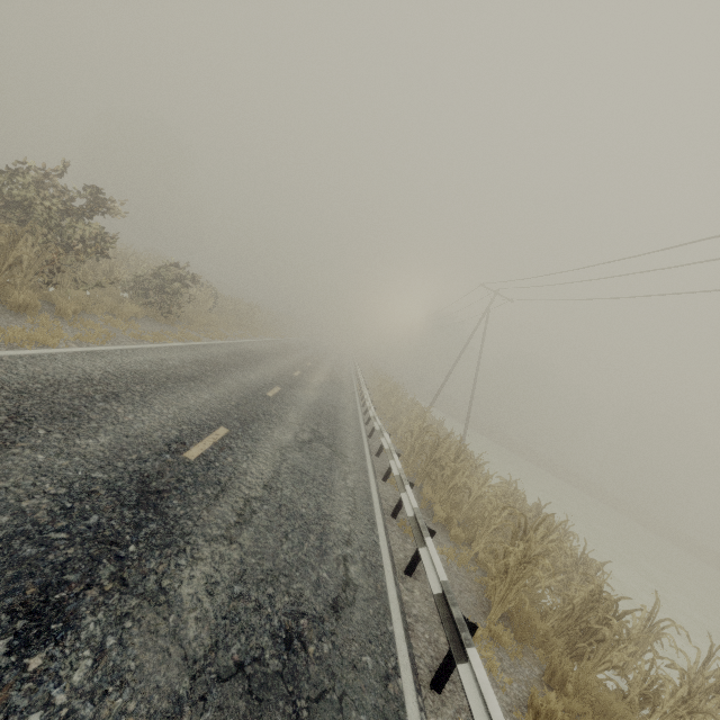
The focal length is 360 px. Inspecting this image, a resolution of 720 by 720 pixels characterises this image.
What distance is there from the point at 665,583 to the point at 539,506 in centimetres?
1707

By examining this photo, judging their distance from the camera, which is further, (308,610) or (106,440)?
(106,440)

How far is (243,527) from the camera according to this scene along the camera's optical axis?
15.6 feet

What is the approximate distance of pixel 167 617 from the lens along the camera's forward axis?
3.10 metres

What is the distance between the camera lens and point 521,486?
27.5 meters

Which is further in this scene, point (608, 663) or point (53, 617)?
point (608, 663)

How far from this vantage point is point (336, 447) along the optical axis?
1022cm

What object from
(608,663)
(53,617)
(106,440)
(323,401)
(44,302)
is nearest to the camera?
(53,617)

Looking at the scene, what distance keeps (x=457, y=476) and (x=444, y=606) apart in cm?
584

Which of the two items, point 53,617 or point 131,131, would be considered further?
point 131,131

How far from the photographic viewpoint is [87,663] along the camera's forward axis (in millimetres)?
2502

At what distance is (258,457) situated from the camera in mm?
6910

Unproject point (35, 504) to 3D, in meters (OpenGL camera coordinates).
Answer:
(-3.13, -1.39, -3.47)

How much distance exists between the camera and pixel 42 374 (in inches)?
233

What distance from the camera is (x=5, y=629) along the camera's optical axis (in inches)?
96.0

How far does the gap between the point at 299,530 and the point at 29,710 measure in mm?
3442

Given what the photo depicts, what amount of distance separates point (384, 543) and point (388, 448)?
4158 mm

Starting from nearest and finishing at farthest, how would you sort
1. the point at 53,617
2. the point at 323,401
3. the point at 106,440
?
the point at 53,617 → the point at 106,440 → the point at 323,401

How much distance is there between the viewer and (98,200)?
10.6m

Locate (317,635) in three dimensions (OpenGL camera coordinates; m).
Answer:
(-0.44, -2.89, -3.79)

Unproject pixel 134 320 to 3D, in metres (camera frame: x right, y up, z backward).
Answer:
(-8.15, 1.44, -13.01)
